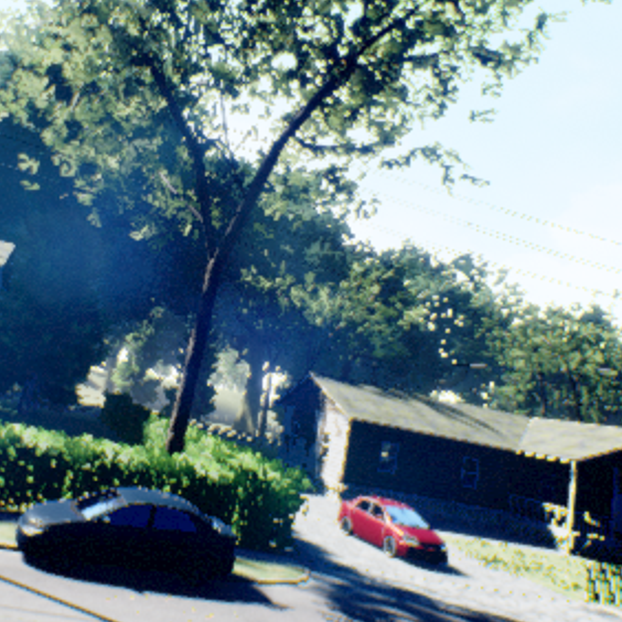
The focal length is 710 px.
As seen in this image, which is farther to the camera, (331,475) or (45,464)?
(331,475)

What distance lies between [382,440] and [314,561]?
1882 cm

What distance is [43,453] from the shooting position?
19.3 metres

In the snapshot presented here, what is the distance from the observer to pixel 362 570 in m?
22.5

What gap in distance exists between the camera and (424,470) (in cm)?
4142

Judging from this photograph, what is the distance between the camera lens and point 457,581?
79.9 feet

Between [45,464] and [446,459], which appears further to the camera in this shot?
[446,459]

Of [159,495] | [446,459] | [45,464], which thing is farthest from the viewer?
[446,459]

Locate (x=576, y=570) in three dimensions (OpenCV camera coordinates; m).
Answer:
(10.77, 10.65, 33.28)

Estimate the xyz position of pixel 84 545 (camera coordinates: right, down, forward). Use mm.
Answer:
(-4942, 4988, 15223)

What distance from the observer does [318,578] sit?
1977 cm

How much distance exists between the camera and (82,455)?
19.5 m

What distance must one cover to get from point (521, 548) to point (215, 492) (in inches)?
824

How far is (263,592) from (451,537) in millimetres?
19742

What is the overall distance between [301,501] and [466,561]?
960cm

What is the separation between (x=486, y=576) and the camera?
26.4m

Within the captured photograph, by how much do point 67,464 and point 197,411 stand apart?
5977 centimetres

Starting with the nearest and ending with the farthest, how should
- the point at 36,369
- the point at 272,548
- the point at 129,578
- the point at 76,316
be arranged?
the point at 129,578
the point at 272,548
the point at 36,369
the point at 76,316

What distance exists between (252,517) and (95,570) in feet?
21.6

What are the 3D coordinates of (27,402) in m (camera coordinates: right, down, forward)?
(-22.84, 7.25, 54.70)

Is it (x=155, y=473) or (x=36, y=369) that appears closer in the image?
(x=155, y=473)

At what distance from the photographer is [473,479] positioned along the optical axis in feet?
152

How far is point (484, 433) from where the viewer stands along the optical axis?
43238 mm
